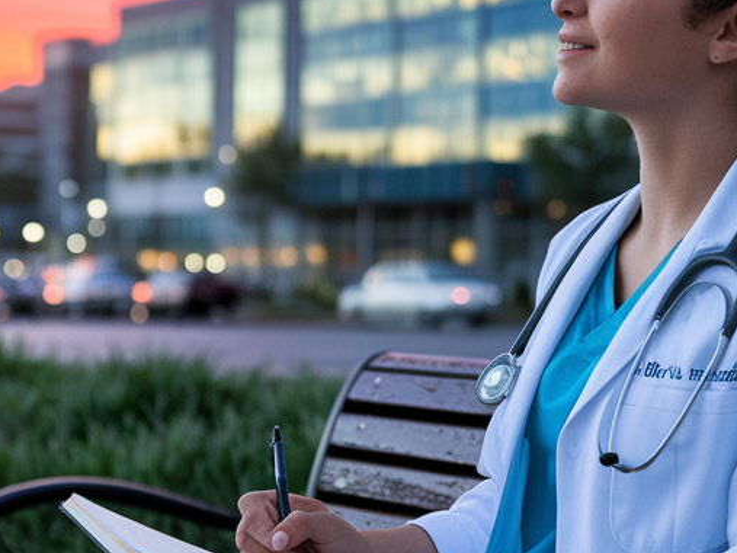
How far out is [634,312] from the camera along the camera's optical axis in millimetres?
2008

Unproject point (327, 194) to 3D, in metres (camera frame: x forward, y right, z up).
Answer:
(67.36, -1.71, 3.47)

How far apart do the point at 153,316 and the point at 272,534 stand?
1693 inches

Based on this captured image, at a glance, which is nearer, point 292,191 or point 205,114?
point 292,191

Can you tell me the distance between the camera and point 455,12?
63.1 meters

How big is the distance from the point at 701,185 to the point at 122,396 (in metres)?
4.29

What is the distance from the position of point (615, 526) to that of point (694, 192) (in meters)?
0.52

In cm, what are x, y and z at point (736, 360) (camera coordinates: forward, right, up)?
(185, 43, -10)

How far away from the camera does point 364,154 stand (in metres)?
67.6

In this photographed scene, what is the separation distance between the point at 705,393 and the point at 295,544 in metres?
0.68

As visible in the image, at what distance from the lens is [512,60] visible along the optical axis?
60.9 m

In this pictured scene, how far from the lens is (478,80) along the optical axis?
62.1 metres

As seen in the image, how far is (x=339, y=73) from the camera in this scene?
226 feet

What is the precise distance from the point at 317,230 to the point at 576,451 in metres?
68.7

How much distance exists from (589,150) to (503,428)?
4619 centimetres

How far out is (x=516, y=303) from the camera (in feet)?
144

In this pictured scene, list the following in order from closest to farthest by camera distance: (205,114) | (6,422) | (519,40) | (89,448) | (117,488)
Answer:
(117,488) < (89,448) < (6,422) < (519,40) < (205,114)

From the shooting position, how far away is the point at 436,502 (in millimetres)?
3097

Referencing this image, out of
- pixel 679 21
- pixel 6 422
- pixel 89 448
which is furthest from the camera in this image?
pixel 6 422

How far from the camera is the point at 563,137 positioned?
4895 centimetres

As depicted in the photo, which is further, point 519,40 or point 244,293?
point 519,40

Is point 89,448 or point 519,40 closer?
point 89,448

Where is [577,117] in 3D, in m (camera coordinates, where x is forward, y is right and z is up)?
(48.19, 6.35, 4.83)
